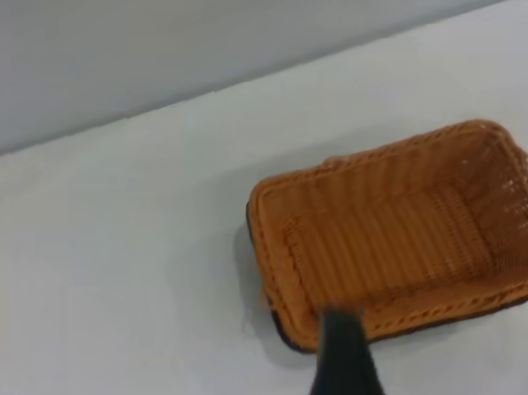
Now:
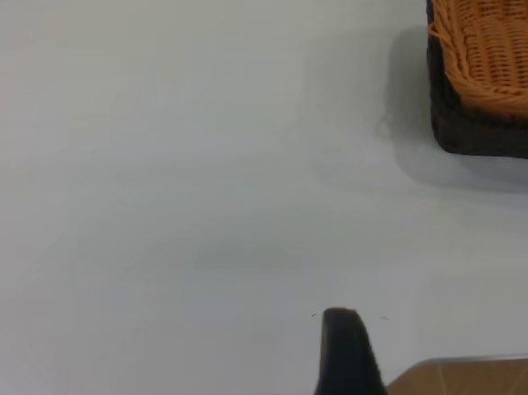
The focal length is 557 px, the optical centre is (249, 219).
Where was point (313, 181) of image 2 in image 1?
out of view
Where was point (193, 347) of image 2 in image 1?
out of view
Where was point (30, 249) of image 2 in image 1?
out of view
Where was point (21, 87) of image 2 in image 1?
out of view
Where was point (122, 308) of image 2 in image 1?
out of view
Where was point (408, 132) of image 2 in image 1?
[266, 335]
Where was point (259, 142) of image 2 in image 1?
[148, 390]
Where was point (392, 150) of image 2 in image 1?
[258, 358]
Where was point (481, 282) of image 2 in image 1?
out of view
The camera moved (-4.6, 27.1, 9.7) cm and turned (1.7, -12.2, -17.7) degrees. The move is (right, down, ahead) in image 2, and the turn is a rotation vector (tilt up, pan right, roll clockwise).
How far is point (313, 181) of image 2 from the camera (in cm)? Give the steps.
Same point in image 1: out of view, so can't triangulate
Estimated depth ≈ 54.0 cm
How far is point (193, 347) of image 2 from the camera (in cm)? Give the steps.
Same point in image 1: out of view, so can't triangulate
Estimated depth ≈ 47.1 cm
